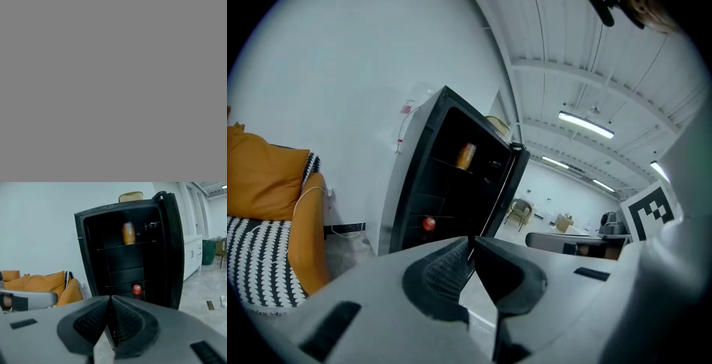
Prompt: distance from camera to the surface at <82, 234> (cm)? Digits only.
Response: 28.6

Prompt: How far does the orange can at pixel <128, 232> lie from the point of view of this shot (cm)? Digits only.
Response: 37.1

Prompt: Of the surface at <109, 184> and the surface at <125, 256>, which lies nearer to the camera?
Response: surface at <125, 256>

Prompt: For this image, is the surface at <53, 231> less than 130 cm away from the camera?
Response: yes

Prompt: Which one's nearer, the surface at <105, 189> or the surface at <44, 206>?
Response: surface at <44, 206>

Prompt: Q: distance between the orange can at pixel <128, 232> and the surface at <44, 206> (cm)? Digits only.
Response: 115.7

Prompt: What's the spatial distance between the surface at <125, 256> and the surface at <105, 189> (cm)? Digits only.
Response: 102.6

